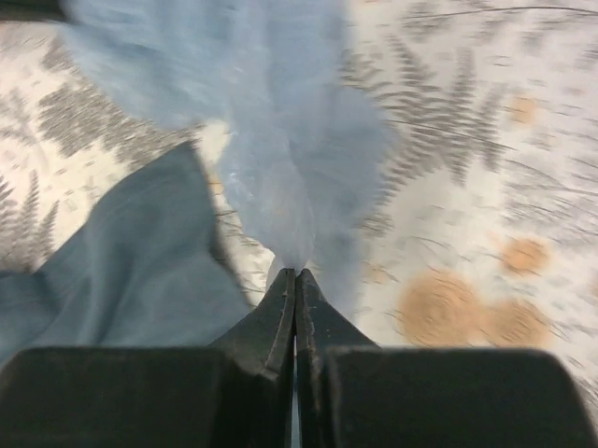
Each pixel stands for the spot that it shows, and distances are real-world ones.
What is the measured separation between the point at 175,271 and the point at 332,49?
160mm

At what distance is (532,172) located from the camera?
0.719 ft

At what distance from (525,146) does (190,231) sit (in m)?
0.197

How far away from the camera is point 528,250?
0.718 ft

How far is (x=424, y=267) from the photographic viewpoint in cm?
22.8

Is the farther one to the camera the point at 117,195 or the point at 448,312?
the point at 117,195

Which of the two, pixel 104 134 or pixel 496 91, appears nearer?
pixel 496 91

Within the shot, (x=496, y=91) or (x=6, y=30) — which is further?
(x=6, y=30)

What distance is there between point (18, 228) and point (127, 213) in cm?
9.3

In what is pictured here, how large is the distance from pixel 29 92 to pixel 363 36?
8.93 inches

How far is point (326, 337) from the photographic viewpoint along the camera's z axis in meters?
0.083

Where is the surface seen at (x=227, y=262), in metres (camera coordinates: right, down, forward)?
(-0.044, 0.024, 0.247)

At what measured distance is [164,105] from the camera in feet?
0.816

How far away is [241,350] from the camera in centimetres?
7.6

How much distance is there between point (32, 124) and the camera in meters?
0.275

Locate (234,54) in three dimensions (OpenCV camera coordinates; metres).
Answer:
(-0.038, -0.099, 0.236)

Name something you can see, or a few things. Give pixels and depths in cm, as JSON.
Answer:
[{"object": "bag", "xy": [272, 122], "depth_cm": 23.7}]

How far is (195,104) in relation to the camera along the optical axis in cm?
24.6
